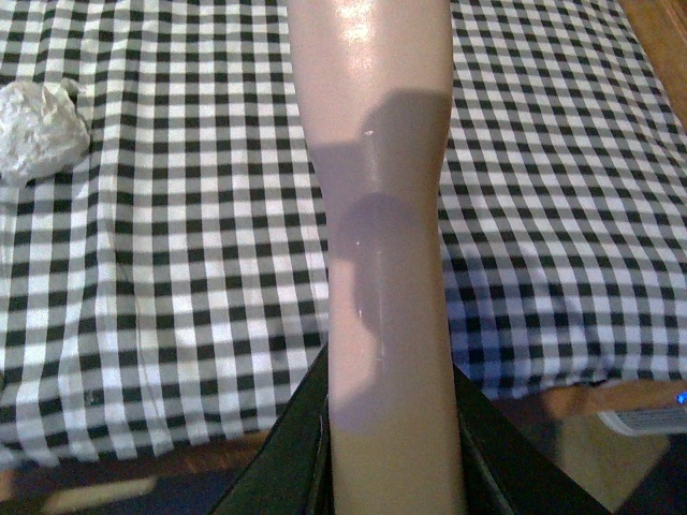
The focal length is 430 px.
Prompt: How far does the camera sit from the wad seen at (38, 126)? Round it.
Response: 25 cm, roughly.

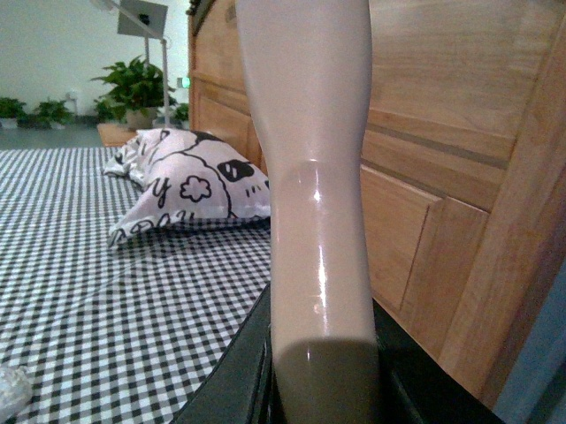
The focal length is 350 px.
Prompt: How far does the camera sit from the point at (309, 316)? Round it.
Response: 7 cm, roughly.

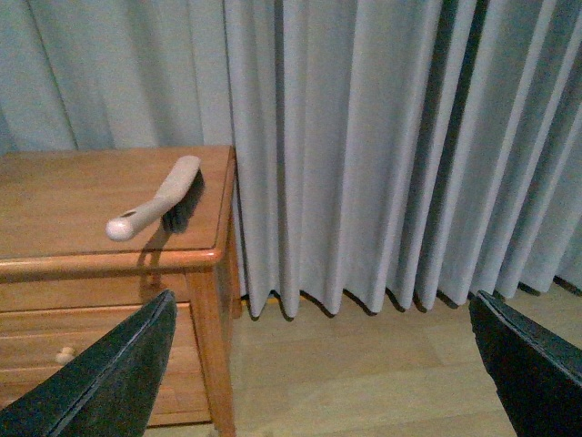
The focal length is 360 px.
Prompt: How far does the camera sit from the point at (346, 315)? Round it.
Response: 104 cm, roughly.

